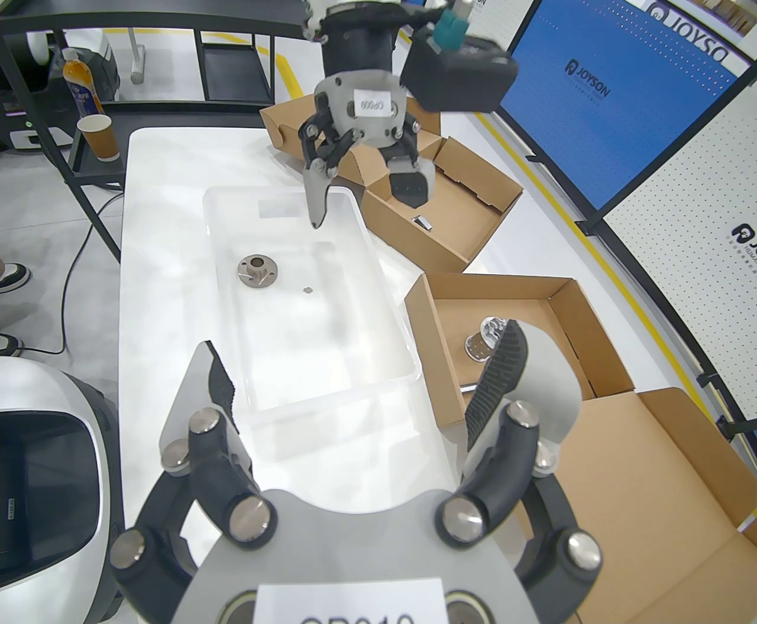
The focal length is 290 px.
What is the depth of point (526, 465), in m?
0.067
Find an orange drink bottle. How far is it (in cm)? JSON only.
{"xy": [79, 88], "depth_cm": 65.2}
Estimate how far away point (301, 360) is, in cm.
36.0
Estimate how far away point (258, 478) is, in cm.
28.9
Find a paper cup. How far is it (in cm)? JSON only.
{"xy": [95, 138], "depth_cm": 65.6}
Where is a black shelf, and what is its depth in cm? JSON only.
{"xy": [83, 166], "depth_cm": 67.2}
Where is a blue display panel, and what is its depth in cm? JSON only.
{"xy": [620, 88], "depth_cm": 126.9}
